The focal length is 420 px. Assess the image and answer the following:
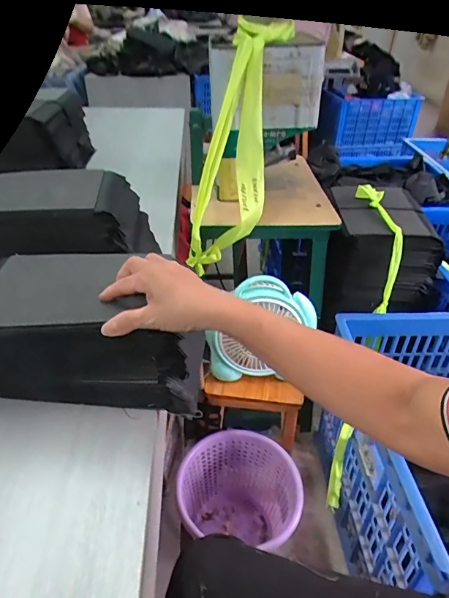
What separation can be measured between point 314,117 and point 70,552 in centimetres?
89.7

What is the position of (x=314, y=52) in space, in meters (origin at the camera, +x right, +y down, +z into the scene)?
(0.174, -0.478, 0.821)

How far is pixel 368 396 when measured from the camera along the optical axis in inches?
15.45

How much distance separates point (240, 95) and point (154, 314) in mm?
605

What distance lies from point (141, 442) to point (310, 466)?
0.922 meters

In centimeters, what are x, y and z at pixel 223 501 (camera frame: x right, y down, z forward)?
(-0.3, 54.6, 114.5)

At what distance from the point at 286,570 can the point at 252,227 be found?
2.091 feet

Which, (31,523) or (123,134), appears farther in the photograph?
(123,134)

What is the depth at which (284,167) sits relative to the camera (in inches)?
43.54

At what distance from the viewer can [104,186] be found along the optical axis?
67.8cm

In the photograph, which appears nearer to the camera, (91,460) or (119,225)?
(91,460)

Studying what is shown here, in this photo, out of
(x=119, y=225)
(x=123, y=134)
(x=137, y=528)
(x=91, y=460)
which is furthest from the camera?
(x=123, y=134)

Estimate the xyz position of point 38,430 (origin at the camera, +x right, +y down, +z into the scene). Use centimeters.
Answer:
(-22.4, 15.9, 51.0)

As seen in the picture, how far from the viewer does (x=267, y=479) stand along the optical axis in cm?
114.8

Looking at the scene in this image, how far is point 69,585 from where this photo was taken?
0.380 m

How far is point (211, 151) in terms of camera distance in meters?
0.903

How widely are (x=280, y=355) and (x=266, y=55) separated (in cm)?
71.8

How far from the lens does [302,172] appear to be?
111.7 cm

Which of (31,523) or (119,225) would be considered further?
(119,225)

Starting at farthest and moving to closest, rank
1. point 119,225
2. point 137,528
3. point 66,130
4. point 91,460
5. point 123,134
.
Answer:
point 123,134 → point 66,130 → point 119,225 → point 91,460 → point 137,528

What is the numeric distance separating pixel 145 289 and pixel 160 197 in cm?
71.4

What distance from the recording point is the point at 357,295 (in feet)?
3.938

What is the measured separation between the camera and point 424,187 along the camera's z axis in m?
1.554
